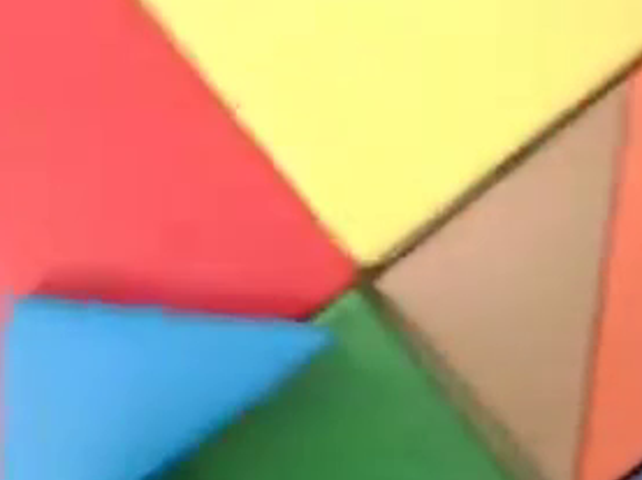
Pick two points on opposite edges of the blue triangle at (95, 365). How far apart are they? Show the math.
Actual size ≈ 2.5 cm
Edges: (50, 300), (166, 468)
Apparent size = √((166 - 50)² + (468 - 300)²) = 204 px
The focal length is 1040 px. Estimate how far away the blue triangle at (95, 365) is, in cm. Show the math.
Depth = focal length · actual size / apparent size = 1040 · 2.5 / 204 = 12.7 cm
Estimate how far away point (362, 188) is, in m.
0.127
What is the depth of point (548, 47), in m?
0.123
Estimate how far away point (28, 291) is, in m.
0.132
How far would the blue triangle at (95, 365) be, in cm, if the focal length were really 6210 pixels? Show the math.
Depth = focal length · actual size / apparent size = 6210 · 2.5 / 204 = 76.1 cm
